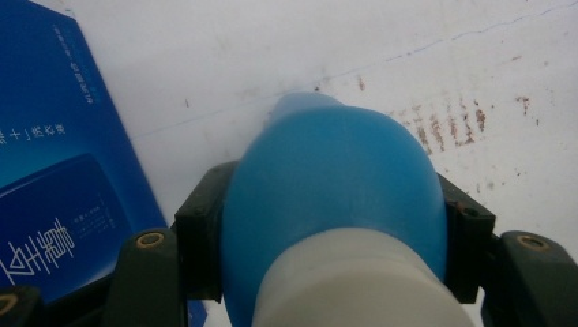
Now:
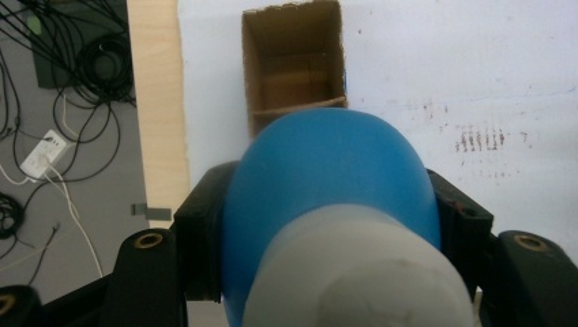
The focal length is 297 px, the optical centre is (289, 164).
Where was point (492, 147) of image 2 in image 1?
[465, 140]
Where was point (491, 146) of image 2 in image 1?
[462, 138]
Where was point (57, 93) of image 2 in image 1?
out of view
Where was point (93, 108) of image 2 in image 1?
out of view
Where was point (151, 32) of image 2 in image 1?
out of view
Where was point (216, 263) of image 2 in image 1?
on the gripper
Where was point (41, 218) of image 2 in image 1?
out of view
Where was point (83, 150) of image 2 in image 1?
out of view
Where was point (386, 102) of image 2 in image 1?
[235, 98]
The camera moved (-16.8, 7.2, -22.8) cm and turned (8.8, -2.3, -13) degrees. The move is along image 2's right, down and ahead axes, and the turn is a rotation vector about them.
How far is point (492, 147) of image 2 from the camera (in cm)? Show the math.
Same point in image 1: (465, 140)
Lens distortion: small
Corrected for the turn = (465, 140) rotated by (-8.8, 2.3, 13) degrees = (479, 228)
Shift in y = 228 - 147 = 81 px
Pixels from centre = 228 - 164 = 64 px
Depth = (focal length * move down - pixels from centre * move ahead) / shift = (297 * 7.2 - 64 * (-22.8)) / 81 = (2138.4 - (-1459.2)) / 81 = 3597.6 / 81 = 44.4 cm
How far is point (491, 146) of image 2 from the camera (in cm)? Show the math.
Same point in image 1: (462, 138)
Lens distortion: small
Corrected for the turn = (462, 138) rotated by (-8.8, 2.3, 13) degrees = (476, 226)
Shift in y = 226 - 146 = 80 px
Pixels from centre = 226 - 164 = 62 px
Depth = (focal length * move down - pixels from centre * move ahead) / shift = (297 * 7.2 - 62 * (-22.8)) / 80 = (2138.4 - (-1413.6)) / 80 = 3552 / 80 = 44.4 cm
